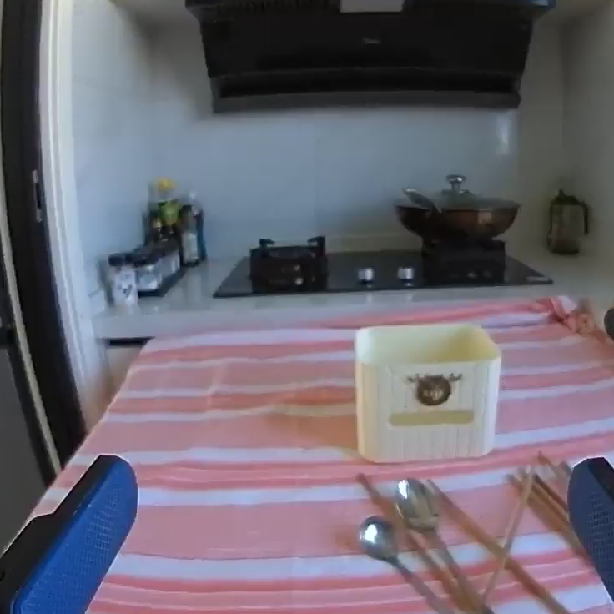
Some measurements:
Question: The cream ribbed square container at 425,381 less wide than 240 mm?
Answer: yes

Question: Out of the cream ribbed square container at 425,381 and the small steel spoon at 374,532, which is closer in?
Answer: the small steel spoon

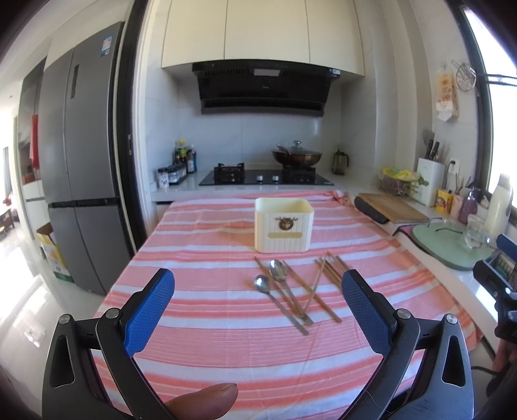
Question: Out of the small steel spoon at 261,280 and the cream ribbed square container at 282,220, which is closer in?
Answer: the small steel spoon

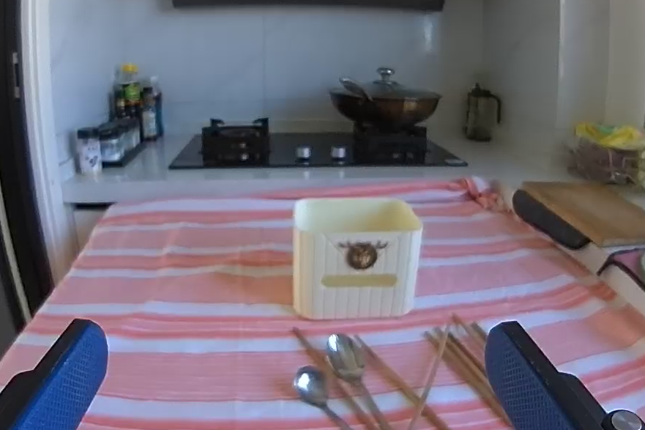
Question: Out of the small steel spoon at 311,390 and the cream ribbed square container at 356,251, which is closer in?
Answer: the small steel spoon

